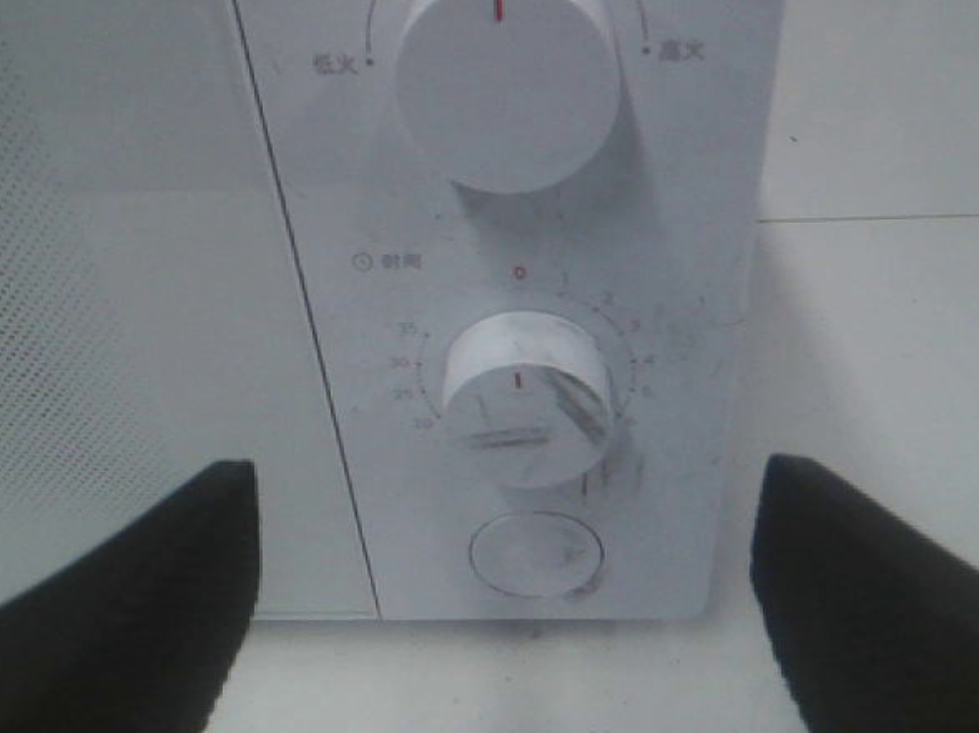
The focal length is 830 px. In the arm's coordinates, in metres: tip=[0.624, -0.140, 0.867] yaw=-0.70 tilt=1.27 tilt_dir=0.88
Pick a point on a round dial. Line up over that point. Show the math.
Round dial: pixel (509, 80)
Where the gripper would land: below the image
Error right in the image ≈ 0.002 m
Error up in the image ≈ 0.047 m
Image right, in the arm's axes = (cos(yaw), sin(yaw)) = (cos(-0.70), sin(-0.70)) = (0.765, -0.644)
Image up, in the arm's axes = (-sin(yaw), cos(yaw)) = (0.644, 0.765)
Move = error right × image right + error up × image up = 0.002 × (0.765, -0.644) + 0.047 × (0.644, 0.765) = (0.032, 0.035) m
Goal = tip + move = (0.624, -0.140) + (0.032, 0.035) = (0.656, -0.105) m
Length of the move = √(0.032² + 0.035²) = 0.047 m
Lined up before moving (within 0.02 m)? 0.047 ≥ 0.02, so no
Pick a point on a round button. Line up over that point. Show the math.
Round button: pixel (531, 554)
Where the gripper would land: below the image
Error right in the image ≈ 0.007 m
Error up in the image ≈ 0.057 m
Image right, in the arm's axes = (cos(yaw), sin(yaw)) = (cos(-0.70), sin(-0.70)) = (0.765, -0.644)
Image up, in the arm's axes = (-sin(yaw), cos(yaw)) = (0.644, 0.765)
Move = error right × image right + error up × image up = 0.007 × (0.765, -0.644) + 0.057 × (0.644, 0.765) = (0.042, 0.039) m
Goal = tip + move = (0.624, -0.140) + (0.042, 0.039) = (0.666, -0.101) m
Length of the move = √(0.042² + 0.039²) = 0.057 m
Lined up before moving (within 0.02 m)? 0.057 ≥ 0.02, so no
